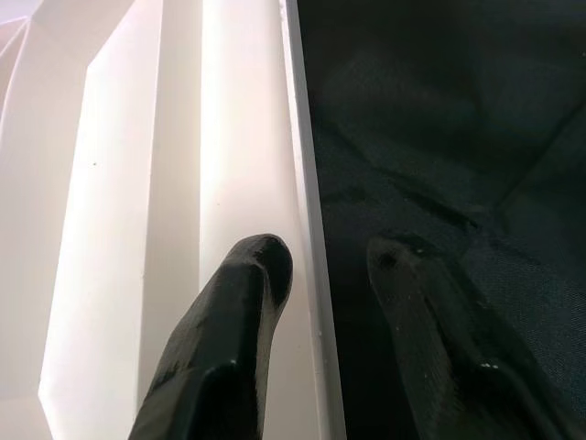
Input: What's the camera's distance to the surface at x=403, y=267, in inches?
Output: 3.1
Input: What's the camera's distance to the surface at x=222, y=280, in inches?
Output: 2.8
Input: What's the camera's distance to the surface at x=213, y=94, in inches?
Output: 6.8
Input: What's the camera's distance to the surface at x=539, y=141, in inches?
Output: 5.4
